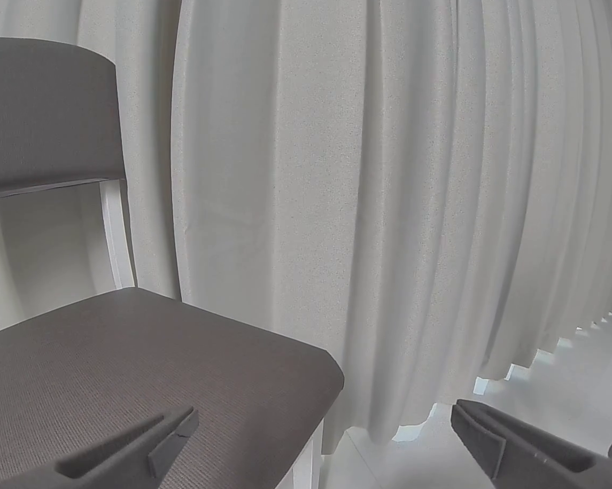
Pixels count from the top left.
Given the point at (132, 336) and the point at (448, 440), the farther one from the lens is the point at (448, 440).
From the lens, the point at (266, 345) is about 0.255m away.
From the viewpoint, the point at (418, 387) is farther than the point at (387, 253) by approximately 0.087m.
The point at (476, 210) has a depth from the camera of 0.507m.
The direct distance between the point at (387, 253) and the point at (132, 336) works out to 0.414m.
The depth of the point at (570, 297) is 0.761m.
